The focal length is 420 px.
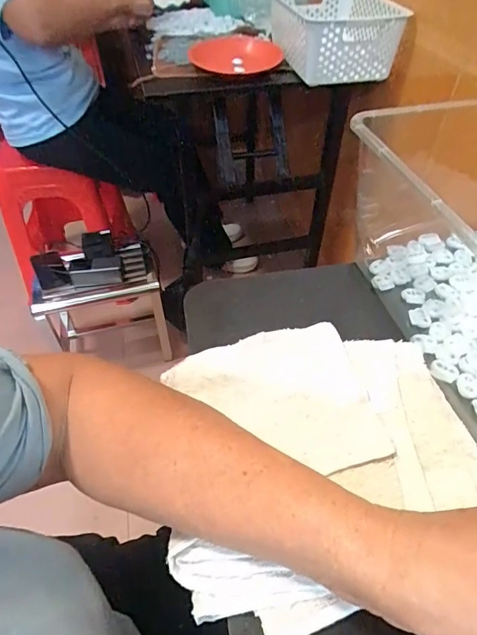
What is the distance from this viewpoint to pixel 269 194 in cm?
127.6

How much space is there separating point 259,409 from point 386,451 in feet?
0.307

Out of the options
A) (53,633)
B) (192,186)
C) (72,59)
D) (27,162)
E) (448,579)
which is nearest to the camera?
(448,579)

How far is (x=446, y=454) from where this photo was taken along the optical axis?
0.292 meters

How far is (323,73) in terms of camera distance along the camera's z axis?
0.845m

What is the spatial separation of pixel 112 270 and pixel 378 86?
0.738 meters

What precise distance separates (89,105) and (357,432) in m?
1.298

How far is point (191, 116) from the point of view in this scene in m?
1.005

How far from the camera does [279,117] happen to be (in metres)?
0.998

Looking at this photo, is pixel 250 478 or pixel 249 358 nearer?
pixel 250 478

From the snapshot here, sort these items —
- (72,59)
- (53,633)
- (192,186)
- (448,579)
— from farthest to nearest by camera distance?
(192,186) > (72,59) > (53,633) > (448,579)

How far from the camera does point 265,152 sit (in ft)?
3.667

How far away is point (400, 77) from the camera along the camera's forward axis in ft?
2.861

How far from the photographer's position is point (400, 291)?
424 millimetres

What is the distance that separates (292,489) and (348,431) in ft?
0.334

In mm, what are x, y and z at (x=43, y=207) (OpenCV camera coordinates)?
(-598, -336, 1291)

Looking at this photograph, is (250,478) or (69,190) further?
(69,190)

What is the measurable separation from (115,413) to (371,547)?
0.523 ft

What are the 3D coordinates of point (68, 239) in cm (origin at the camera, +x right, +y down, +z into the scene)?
(-62.3, -28.4, 154.2)

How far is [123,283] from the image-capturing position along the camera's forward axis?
42.68 inches

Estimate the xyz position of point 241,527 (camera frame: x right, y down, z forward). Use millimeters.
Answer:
(2, 110, 220)

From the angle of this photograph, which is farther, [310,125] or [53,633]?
[310,125]

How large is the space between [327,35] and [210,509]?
0.852 m
